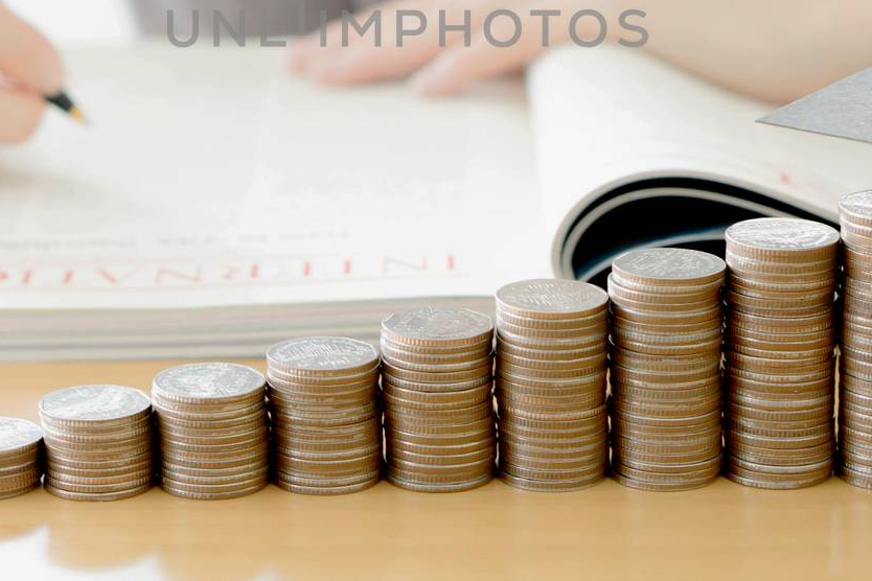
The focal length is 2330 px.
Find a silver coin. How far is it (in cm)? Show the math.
Position in the image: (670, 263)
Edges: (613, 262), (724, 268)
Apparent span = sqrt((724 - 613)**2 + (268 - 262)**2) = 111 px
Real span ~ 2.3 cm
Distance = focal length * real span / apparent span = 2330 * 2.3 / 111 = 48.3 cm
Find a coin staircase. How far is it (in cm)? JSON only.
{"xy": [596, 386], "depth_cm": 47.3}
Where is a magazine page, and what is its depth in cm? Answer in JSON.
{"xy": [160, 205], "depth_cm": 61.6}
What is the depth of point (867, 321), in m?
0.47
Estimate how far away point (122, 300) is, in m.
0.55
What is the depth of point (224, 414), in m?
0.47
